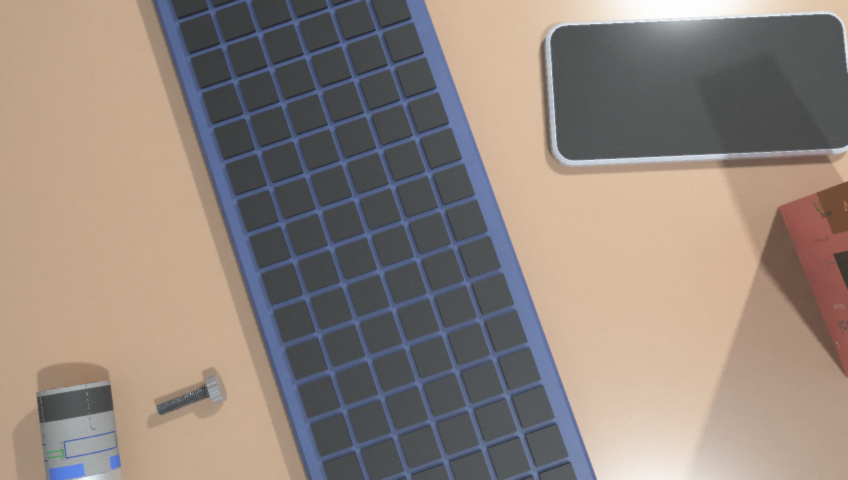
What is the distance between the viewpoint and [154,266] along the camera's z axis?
17.14 inches

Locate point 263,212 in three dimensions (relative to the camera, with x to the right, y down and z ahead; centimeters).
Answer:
(-7.8, -1.3, 42.1)

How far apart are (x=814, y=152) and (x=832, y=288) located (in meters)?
0.071

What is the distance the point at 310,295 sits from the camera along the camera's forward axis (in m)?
0.420

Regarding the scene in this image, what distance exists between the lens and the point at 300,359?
413mm

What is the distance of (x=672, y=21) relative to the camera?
1.445 ft

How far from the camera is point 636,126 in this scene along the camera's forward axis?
43.4cm

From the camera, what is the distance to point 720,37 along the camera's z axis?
43.9cm

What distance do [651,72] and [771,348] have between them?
151 millimetres

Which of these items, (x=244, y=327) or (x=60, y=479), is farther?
(x=244, y=327)

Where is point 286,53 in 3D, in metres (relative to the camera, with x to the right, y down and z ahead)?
(-0.068, -0.093, 0.430)

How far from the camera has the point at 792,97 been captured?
1.430 feet

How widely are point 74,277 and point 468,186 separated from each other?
203 mm

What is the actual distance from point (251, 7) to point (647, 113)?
0.679 feet

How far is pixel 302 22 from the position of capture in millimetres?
432

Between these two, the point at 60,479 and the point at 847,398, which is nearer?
the point at 60,479

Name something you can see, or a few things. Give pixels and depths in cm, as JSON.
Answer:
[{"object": "bolt", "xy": [192, 397], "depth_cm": 41.8}]
